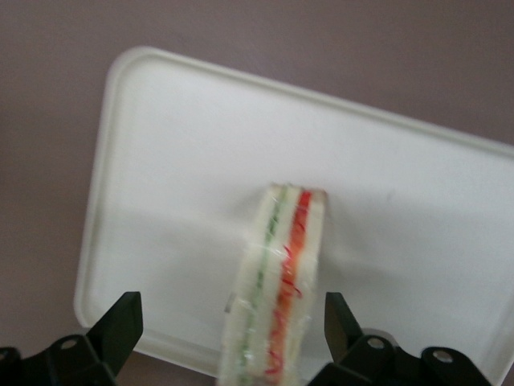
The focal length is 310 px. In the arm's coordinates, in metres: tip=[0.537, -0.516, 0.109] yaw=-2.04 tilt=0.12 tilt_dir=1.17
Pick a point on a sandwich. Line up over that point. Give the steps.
Sandwich: pixel (281, 273)
Spot straight below the gripper: (248, 262)
Offset right in the picture: about 0.022 m
Offset up in the picture: about -0.006 m
Picture right, in the arm's axes = (cos(yaw), sin(yaw)) = (cos(-2.04), sin(-2.04)) = (-0.452, -0.892)
Picture up, in the arm's axes = (-sin(yaw), cos(yaw)) = (0.892, -0.452)
Move = offset right * picture right + offset up * picture up = 0.022 * (-0.452, -0.892) + (-0.006) * (0.892, -0.452) = (-0.015, -0.017) m
New position = tip + move = (0.537, -0.516) + (-0.015, -0.017) = (0.522, -0.533) m
Length of the move = sqrt((-0.015)^2 + (-0.017)^2) = 0.023 m
Lined up before the move (within 0.02 m)? 0.023 >= 0.02, so no
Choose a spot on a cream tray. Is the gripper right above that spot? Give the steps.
Cream tray: pixel (184, 160)
Spot straight below the gripper: (248, 262)
Offset right in the picture: about -0.061 m
Offset up in the picture: about 0.065 m
Picture right, in the arm's axes = (cos(yaw), sin(yaw)) = (cos(-2.04), sin(-2.04)) = (-0.452, -0.892)
Picture up, in the arm's axes = (-sin(yaw), cos(yaw)) = (0.892, -0.452)
Move = offset right * picture right + offset up * picture up = -0.061 * (-0.452, -0.892) + 0.065 * (0.892, -0.452) = (0.086, 0.025) m
New position = tip + move = (0.537, -0.516) + (0.086, 0.025) = (0.623, -0.491) m
Length of the move = sqrt(0.086^2 + 0.025^2) = 0.090 m
Lined up (within 0.02 m)? 0.090 >= 0.02, so no
